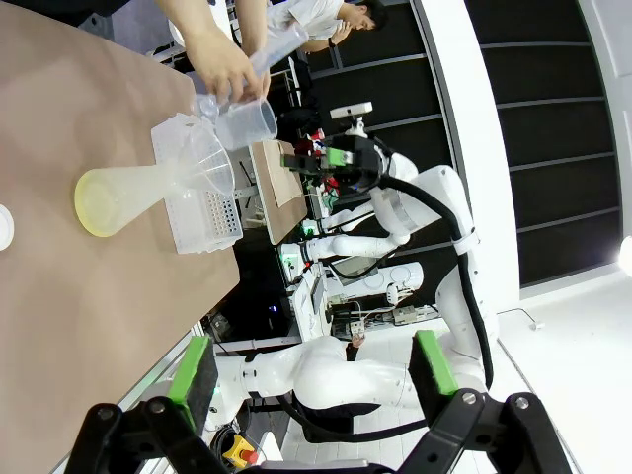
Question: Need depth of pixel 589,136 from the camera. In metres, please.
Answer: 3.95 metres.

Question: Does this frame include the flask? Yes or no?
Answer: Yes.

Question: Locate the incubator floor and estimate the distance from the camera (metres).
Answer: Not in this picture.

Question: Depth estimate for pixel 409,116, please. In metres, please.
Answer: 4.63 metres.

